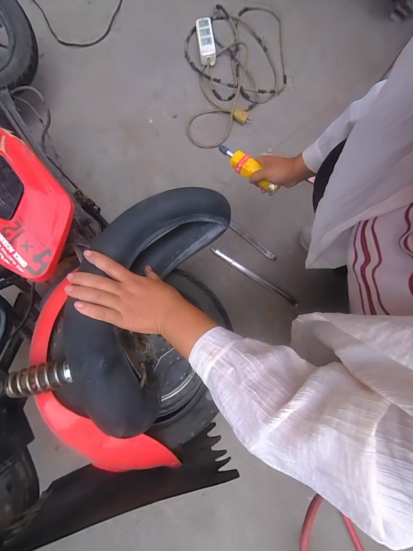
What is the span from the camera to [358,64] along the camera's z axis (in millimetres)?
900

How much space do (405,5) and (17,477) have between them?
59.25 inches

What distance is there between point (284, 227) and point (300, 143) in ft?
1.098

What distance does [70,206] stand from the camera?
0.407 meters

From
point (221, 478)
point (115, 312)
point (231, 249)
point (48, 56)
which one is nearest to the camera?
point (115, 312)

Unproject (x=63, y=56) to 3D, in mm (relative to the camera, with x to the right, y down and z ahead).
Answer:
(-520, -791, 844)

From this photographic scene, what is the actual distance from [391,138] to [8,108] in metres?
0.796

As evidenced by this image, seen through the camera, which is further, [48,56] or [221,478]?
[48,56]

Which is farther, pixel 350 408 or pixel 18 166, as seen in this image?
pixel 18 166

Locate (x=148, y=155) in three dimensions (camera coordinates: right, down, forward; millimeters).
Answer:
(-187, -378, 741)

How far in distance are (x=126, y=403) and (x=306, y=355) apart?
10.91 inches

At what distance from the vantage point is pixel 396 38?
0.906m

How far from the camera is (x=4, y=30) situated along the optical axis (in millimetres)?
677

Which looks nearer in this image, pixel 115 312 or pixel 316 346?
pixel 115 312

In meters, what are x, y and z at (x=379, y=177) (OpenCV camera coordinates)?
(0.195, -0.111, 0.275)

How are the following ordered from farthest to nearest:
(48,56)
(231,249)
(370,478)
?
(48,56) > (231,249) > (370,478)

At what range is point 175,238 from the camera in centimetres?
43.6

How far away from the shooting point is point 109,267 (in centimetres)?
32.9

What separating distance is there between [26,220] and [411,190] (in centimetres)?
52.3

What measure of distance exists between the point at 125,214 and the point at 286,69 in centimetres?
89.3

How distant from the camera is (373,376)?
0.642 feet

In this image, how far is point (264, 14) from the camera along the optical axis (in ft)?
3.036

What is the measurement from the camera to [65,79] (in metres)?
0.791
